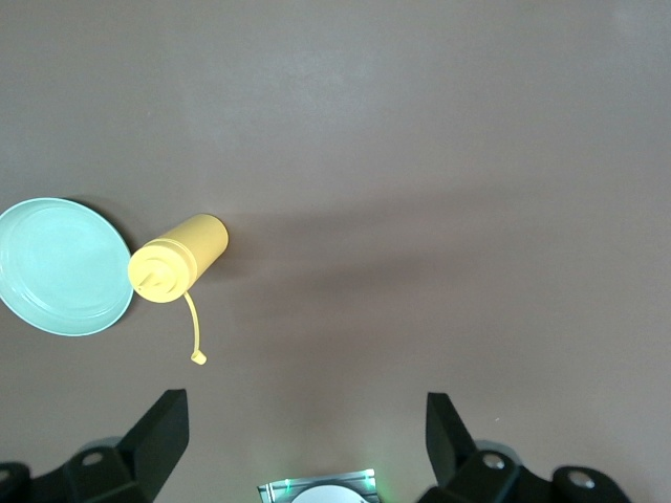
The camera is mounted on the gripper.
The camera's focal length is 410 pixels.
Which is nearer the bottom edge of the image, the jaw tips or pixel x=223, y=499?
pixel x=223, y=499
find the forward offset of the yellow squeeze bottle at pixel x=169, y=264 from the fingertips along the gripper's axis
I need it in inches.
9.5
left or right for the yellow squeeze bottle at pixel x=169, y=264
left
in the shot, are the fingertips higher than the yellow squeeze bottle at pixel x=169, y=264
no
